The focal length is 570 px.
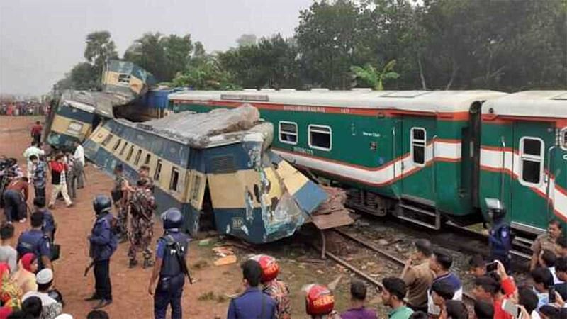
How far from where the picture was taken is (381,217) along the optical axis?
13859mm

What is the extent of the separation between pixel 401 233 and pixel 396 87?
69.1 ft

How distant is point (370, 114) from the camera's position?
12977 mm

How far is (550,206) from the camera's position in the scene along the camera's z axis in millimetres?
9031

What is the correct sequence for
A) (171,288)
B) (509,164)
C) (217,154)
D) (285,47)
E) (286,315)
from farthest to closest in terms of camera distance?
(285,47)
(217,154)
(509,164)
(171,288)
(286,315)

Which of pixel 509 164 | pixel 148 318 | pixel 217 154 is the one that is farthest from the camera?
pixel 217 154

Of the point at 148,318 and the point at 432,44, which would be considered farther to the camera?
the point at 432,44

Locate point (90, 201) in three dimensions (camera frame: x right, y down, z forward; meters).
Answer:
(-5.23, 1.14, 15.45)

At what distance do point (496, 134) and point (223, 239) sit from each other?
222 inches

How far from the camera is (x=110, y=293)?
8430mm

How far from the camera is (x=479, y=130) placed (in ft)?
35.3

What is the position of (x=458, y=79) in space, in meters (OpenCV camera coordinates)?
(9.41, -4.33, 30.73)

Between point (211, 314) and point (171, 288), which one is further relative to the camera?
point (211, 314)

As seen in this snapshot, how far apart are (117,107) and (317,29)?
47.3 feet

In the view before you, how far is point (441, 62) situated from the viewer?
30203mm

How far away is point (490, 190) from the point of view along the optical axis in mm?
10125

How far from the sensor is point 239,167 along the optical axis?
37.0ft

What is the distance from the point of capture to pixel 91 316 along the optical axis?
4508 mm

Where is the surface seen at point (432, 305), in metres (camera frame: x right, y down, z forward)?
(1.42, 1.39, 5.44)

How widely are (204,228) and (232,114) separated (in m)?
2.82

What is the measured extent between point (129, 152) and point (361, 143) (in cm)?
783

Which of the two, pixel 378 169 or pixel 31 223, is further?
pixel 378 169

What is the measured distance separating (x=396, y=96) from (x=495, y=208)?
13.9 feet
